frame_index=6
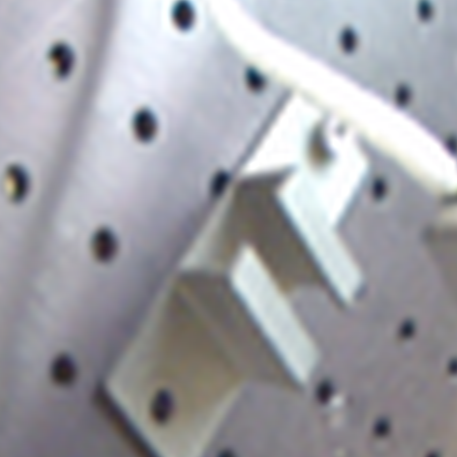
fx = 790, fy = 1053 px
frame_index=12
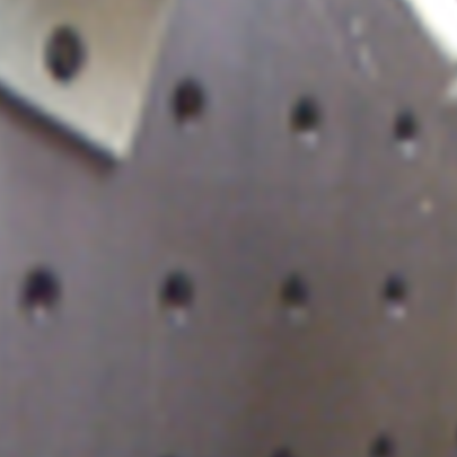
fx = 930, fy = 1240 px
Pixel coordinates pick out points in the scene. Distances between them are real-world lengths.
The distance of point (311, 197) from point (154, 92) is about 4 cm.
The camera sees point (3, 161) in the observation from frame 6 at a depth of 18 cm.
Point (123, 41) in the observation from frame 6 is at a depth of 19 cm.
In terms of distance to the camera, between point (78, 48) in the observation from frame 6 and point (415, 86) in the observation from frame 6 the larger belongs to point (415, 86) in the observation from frame 6.
